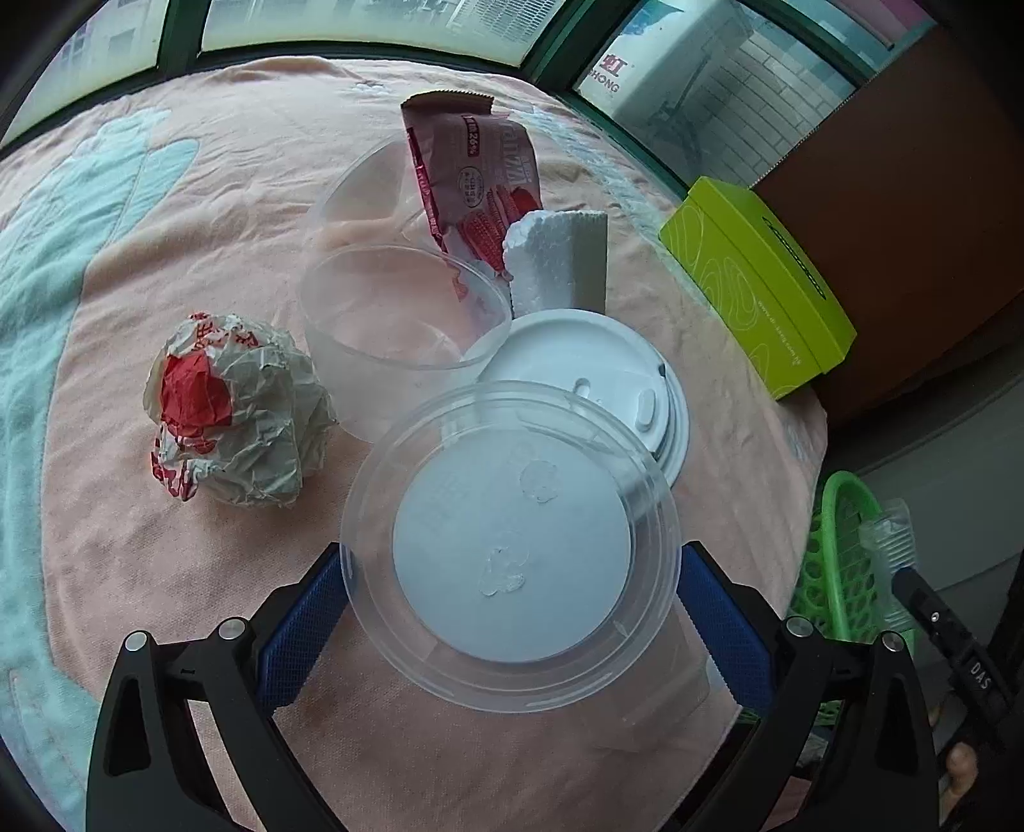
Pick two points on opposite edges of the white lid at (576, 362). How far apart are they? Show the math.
Actual size ≈ 6.4 cm
Edge pixels: (510, 334), (672, 403)
Size in the image = sqrt((672 - 510)^2 + (403 - 334)^2) = 176 px
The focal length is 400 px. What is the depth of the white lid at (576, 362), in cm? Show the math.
Distance = focal length * actual size / size in the image = 400 * 6.4 / 176 = 14.5 cm
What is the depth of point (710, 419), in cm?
24.1
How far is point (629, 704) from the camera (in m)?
0.13
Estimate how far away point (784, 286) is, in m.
0.26
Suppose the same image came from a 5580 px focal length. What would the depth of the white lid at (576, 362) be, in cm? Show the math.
Distance = focal length * actual size / size in the image = 5580 * 6.4 / 176 = 202.9 cm
